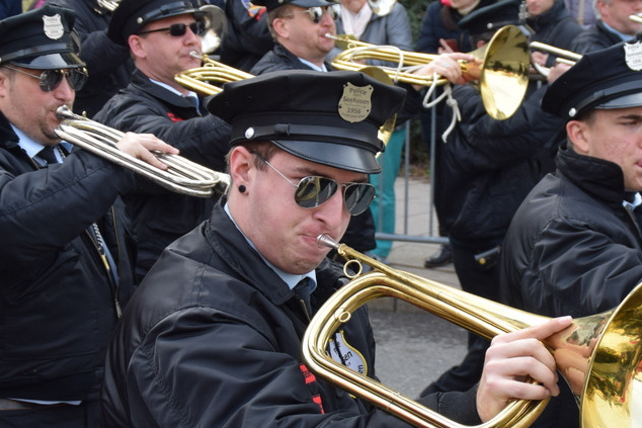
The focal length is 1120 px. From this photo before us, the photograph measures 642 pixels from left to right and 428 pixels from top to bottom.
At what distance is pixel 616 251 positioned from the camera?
10.2ft

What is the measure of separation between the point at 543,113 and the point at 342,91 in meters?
3.23

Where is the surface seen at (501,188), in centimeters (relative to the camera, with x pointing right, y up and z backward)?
(92, 13, -569)

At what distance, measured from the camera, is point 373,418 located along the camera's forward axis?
202 centimetres

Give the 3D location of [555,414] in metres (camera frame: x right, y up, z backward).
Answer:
(0.65, -0.56, -3.12)

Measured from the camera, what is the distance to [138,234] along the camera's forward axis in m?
4.47

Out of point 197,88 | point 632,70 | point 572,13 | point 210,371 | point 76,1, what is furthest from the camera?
point 572,13

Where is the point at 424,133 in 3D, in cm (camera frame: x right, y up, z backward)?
(79, 62, -857)

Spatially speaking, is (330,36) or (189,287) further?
(330,36)

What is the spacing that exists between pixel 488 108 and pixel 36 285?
2.83 m

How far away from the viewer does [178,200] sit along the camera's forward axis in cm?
441

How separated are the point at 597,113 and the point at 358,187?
1248mm

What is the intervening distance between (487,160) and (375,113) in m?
3.25

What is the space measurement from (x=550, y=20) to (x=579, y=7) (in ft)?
5.78

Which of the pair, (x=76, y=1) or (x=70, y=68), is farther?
(x=76, y=1)

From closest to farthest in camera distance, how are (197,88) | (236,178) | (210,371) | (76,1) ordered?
1. (210,371)
2. (236,178)
3. (197,88)
4. (76,1)

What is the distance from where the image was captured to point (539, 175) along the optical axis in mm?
5889

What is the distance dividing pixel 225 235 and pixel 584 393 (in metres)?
0.82

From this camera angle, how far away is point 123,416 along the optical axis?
7.66ft

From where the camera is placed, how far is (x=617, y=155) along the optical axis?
3391 mm

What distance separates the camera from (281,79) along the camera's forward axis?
2340mm

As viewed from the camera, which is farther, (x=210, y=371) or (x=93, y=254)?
(x=93, y=254)

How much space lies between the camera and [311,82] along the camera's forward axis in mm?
2345
